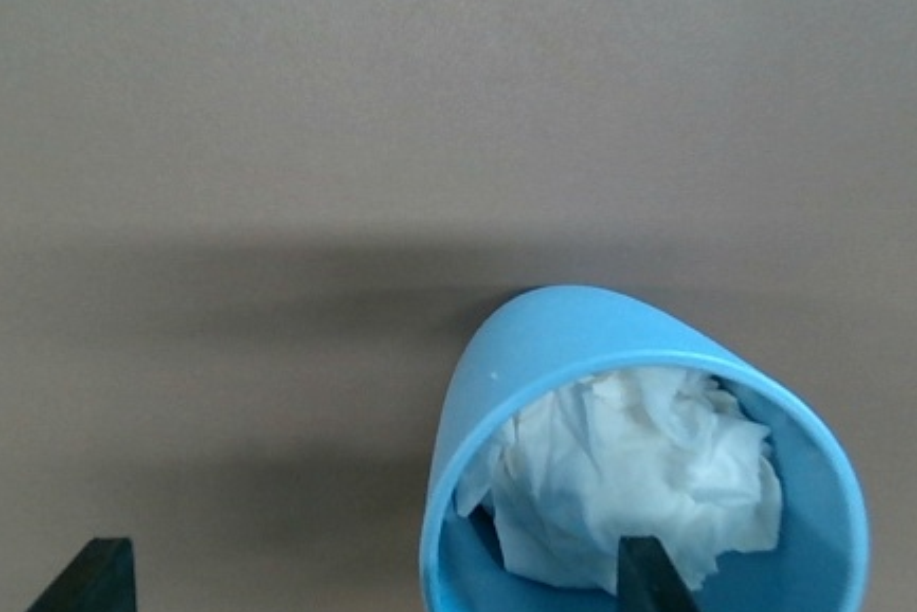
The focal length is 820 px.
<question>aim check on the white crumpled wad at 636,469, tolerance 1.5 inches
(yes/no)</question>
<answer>No</answer>
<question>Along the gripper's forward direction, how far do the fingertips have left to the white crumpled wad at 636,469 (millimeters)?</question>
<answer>Approx. 13 millimeters.</answer>
